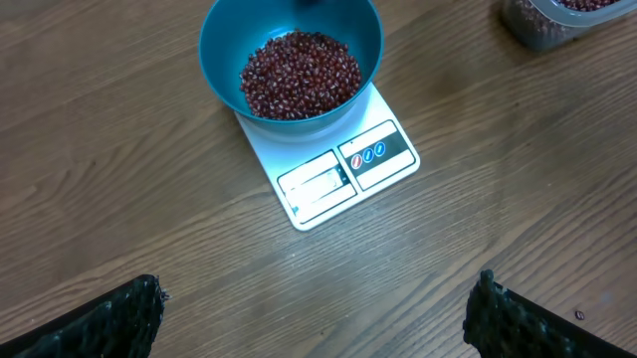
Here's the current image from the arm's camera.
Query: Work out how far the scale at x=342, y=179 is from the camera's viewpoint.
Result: 0.342 meters
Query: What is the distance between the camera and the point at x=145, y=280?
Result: 0.089 meters
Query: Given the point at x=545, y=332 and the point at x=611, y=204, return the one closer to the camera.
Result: The point at x=545, y=332
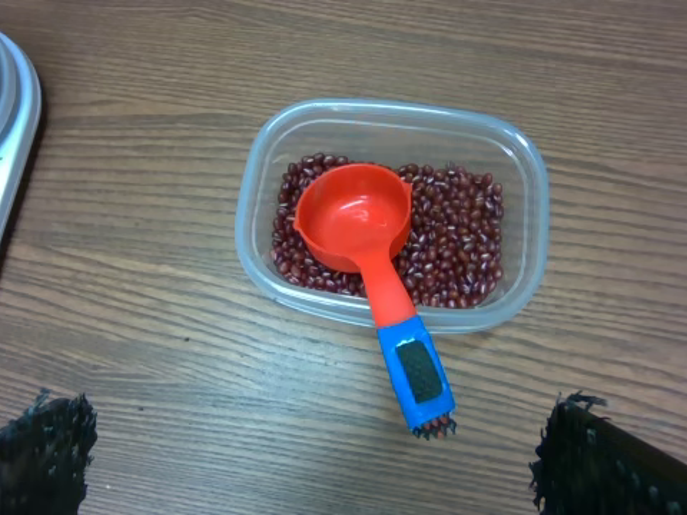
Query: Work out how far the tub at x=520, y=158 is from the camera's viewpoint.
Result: 0.251 meters
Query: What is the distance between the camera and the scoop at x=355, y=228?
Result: 0.277 meters
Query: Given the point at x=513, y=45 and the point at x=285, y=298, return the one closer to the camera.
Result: The point at x=285, y=298
